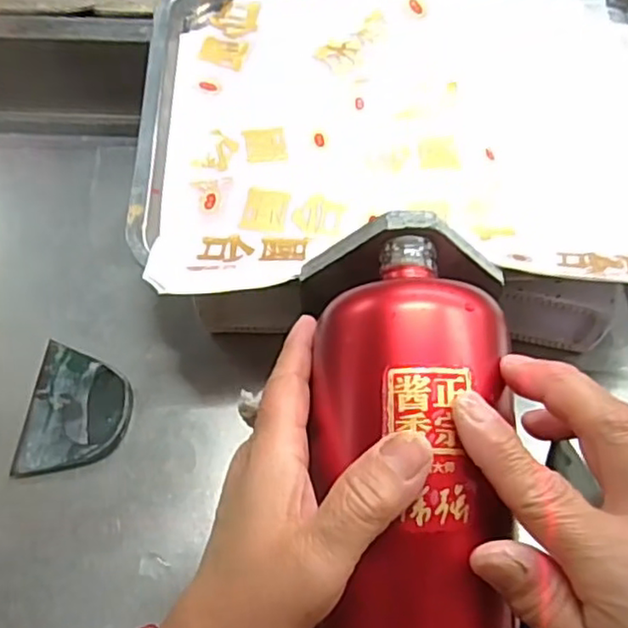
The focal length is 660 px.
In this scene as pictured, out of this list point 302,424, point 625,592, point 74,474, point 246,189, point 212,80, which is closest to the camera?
point 625,592

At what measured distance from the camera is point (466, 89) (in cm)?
45.5

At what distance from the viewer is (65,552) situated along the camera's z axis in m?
0.343

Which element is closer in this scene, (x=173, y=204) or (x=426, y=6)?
(x=173, y=204)

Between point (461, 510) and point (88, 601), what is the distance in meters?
0.218

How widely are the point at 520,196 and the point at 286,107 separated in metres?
0.159

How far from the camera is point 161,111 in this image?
0.428 m

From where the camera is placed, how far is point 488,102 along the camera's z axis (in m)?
0.450

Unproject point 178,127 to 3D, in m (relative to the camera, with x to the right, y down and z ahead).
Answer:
(-0.084, -0.113, 0.429)

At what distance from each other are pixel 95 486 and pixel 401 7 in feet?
1.251

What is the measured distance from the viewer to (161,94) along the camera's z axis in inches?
17.24

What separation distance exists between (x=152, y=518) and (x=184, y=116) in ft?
0.815

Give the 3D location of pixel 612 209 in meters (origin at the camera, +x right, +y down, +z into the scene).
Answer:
(0.176, -0.059, 0.399)

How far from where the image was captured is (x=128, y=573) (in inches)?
13.30

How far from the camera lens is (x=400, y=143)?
0.427 meters

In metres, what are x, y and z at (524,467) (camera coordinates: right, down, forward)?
(0.072, 0.053, 0.218)

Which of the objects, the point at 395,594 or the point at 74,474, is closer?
the point at 395,594

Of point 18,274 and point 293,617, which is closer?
point 293,617

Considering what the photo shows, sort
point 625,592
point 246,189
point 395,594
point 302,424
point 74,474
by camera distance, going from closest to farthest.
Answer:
point 625,592 → point 395,594 → point 302,424 → point 74,474 → point 246,189

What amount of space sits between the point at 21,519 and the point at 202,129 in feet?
0.844

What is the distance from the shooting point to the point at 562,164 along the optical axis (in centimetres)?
42.1

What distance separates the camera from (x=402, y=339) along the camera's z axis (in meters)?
0.266

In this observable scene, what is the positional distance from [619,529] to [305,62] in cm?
37.3
